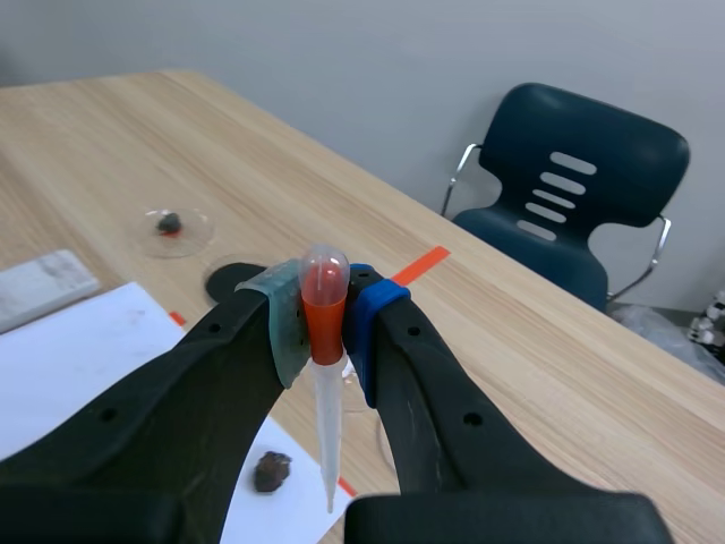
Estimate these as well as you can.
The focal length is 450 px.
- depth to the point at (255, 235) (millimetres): 530
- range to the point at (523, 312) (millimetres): 524
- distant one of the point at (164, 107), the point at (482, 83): point at (482, 83)
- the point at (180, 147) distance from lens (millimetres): 647
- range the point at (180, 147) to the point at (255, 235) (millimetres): 229
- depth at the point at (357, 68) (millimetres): 1124
